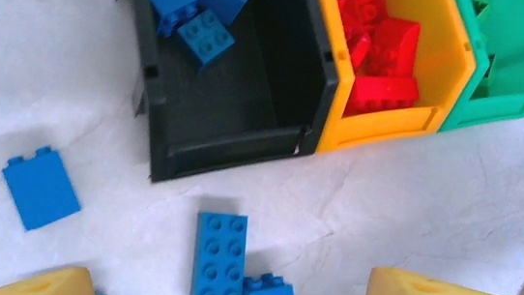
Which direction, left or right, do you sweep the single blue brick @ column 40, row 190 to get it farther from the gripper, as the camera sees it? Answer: Left
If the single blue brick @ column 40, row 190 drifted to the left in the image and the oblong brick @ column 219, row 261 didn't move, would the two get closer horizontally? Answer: No
